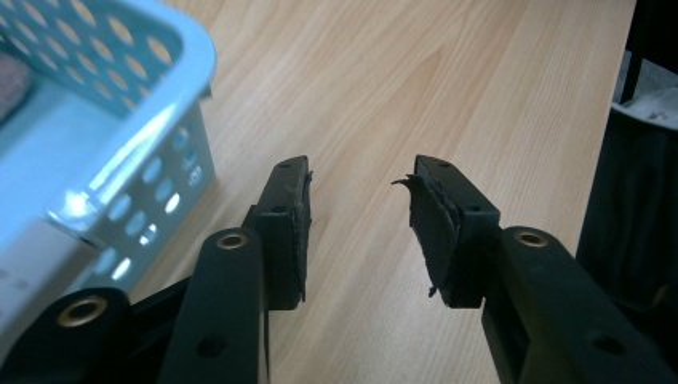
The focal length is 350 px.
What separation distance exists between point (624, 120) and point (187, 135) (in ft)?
1.001

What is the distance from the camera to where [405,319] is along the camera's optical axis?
160 mm

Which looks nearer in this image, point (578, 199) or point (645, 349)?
point (645, 349)

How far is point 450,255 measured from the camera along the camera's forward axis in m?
0.080

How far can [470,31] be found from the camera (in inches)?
9.81

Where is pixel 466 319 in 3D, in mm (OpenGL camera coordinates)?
(61, -61, -165)

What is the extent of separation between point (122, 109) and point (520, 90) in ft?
0.779

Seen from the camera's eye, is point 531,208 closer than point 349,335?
No

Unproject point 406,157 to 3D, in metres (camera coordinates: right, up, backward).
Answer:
(0.038, 0.020, -0.196)

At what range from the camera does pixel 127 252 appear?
127 millimetres

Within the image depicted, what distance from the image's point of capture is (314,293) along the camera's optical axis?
158 millimetres

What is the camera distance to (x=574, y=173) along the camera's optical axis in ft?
0.695

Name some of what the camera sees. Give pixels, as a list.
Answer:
- basket (151, 160)

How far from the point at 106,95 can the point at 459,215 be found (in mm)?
165

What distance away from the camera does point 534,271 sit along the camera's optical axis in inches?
2.56

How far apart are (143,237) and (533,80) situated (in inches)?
9.98

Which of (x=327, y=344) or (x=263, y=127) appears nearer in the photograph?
(x=327, y=344)

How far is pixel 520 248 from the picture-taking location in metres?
0.072
